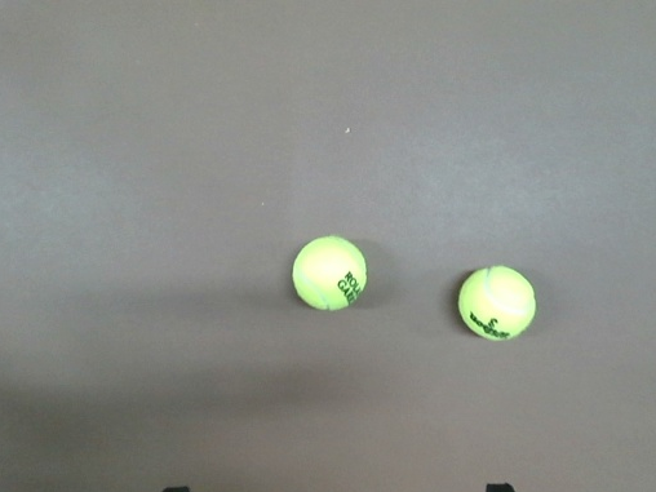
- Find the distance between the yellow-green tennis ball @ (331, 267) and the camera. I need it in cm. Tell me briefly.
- Seen from the camera, the yellow-green tennis ball @ (331, 267) lies at a depth of 43.5cm.
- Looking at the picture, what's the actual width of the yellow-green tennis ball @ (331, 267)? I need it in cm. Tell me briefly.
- The width of the yellow-green tennis ball @ (331, 267) is 6.4cm.
